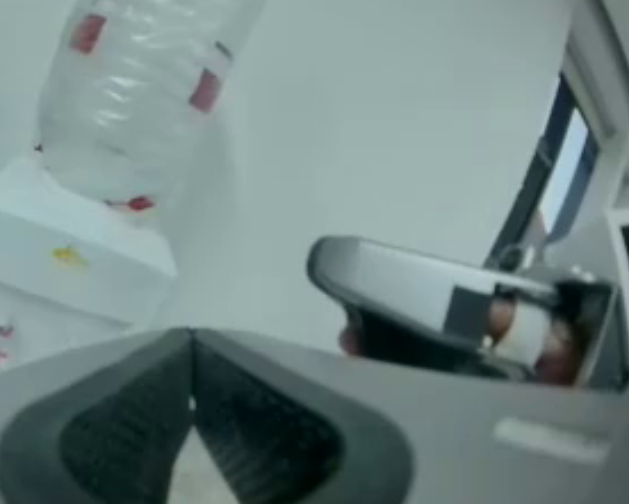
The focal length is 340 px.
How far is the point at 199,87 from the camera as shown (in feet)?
1.314

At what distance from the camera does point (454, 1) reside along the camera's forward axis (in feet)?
3.448

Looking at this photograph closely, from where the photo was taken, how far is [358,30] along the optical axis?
2.961 ft

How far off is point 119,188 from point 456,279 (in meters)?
0.422

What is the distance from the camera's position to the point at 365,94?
998 millimetres

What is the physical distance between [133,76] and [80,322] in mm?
348

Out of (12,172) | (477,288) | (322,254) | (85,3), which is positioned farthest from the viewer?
(12,172)

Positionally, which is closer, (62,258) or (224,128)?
(62,258)

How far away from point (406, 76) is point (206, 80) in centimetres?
85.2

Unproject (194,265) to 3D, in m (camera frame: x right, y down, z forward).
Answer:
(-0.324, 0.047, 0.932)

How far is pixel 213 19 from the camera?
36.1cm

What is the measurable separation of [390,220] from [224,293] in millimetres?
614

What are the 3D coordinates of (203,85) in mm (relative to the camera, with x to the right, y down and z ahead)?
(-137, -221, 406)

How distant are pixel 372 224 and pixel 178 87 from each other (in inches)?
36.04

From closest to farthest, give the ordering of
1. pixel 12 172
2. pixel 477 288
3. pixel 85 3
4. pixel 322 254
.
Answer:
pixel 477 288 → pixel 322 254 → pixel 85 3 → pixel 12 172

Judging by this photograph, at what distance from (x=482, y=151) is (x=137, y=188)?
1.370m

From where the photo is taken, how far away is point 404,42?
3.282ft

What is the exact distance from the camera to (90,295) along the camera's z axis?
384mm

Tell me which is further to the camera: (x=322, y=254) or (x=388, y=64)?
(x=388, y=64)

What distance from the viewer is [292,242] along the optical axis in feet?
3.514

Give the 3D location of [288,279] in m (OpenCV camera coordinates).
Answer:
(-0.079, 0.086, 1.122)

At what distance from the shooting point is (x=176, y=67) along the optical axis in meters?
0.364

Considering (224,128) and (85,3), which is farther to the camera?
(224,128)
